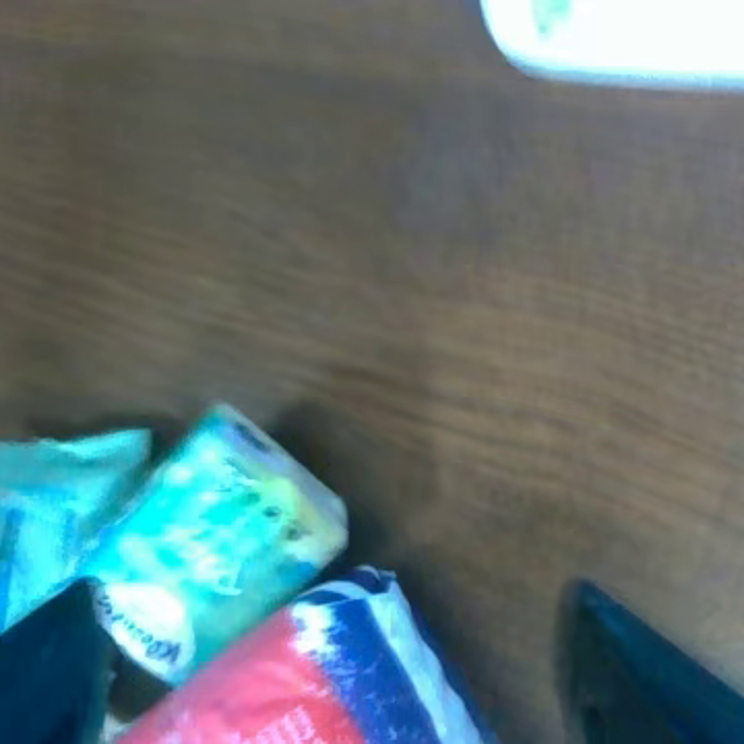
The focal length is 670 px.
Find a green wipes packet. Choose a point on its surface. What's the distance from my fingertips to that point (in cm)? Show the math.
Where the fingertips would meet: pixel (323, 615), depth ≈ 9.5 cm
Green wipes packet: pixel (232, 530), depth ≈ 18.5 cm
Ahead = object depth - fingertip depth = 18.5 - 9.5 = 9.0 cm
Right of the fingertips ≈ -2.5 cm
Down from the fingertips ≈ 0.9 cm
Total distance = √(ahead² + right² + down²) = √(9.0² + (-2.5)² + 0.9²) = 9.4 cm
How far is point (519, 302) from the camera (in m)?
0.191
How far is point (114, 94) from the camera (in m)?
0.252
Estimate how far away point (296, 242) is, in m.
0.220
